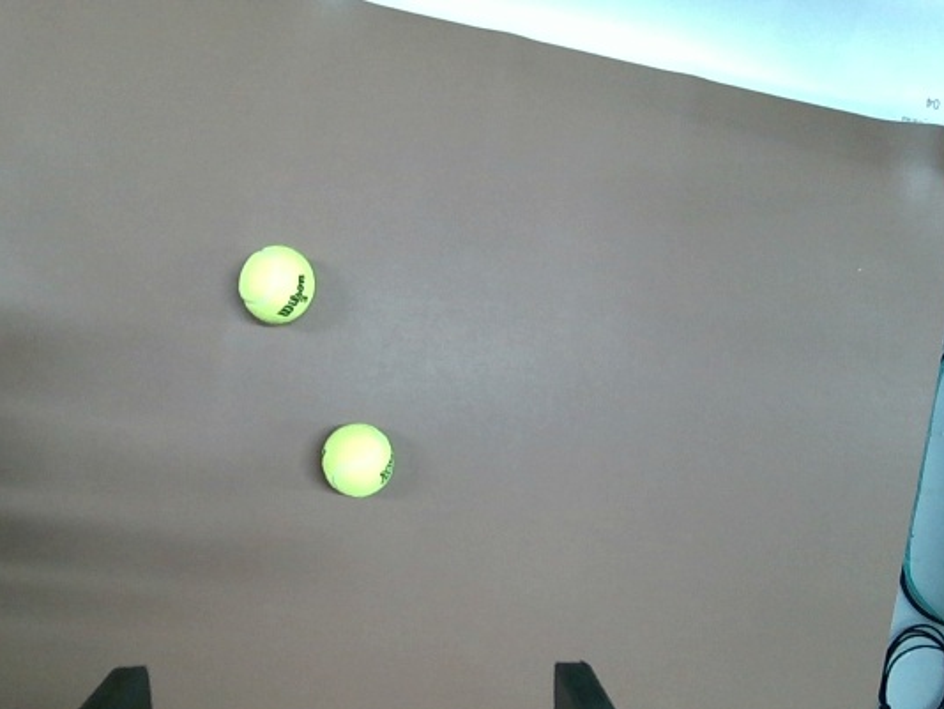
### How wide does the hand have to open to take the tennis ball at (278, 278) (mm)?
67mm

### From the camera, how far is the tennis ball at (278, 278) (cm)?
59.5cm

